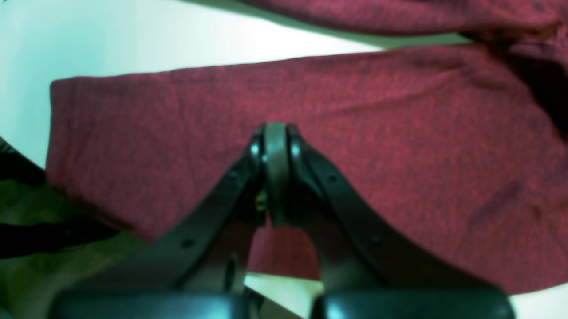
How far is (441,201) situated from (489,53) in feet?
0.27

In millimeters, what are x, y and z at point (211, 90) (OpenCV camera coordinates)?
(-41, -39, 135)

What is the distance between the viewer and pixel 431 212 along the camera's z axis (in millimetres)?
125

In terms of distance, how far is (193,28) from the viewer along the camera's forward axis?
14.0 cm

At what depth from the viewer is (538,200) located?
0.12 meters

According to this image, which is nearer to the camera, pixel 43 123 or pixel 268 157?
pixel 268 157

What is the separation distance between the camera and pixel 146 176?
0.446 feet

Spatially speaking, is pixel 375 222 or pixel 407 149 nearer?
pixel 375 222

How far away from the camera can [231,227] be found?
6.9 centimetres

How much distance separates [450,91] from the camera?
0.13m

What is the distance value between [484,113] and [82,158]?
0.718ft

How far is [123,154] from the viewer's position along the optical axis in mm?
136

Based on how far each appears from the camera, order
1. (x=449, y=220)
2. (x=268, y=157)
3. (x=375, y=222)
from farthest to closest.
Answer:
(x=449, y=220) > (x=268, y=157) > (x=375, y=222)

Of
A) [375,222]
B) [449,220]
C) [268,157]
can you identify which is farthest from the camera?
[449,220]

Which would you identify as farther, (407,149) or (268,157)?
(407,149)

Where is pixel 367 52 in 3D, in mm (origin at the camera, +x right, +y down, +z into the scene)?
(44, -57, 130)

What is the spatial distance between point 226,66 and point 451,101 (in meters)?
0.12

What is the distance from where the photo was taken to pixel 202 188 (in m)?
0.13

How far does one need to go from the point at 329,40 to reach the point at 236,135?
2.91 inches

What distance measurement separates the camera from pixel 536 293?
12.2 cm

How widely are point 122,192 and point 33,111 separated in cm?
7.6

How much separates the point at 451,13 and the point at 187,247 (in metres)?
0.16

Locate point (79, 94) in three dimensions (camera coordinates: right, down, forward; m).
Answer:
(-0.115, -0.037, 0.135)
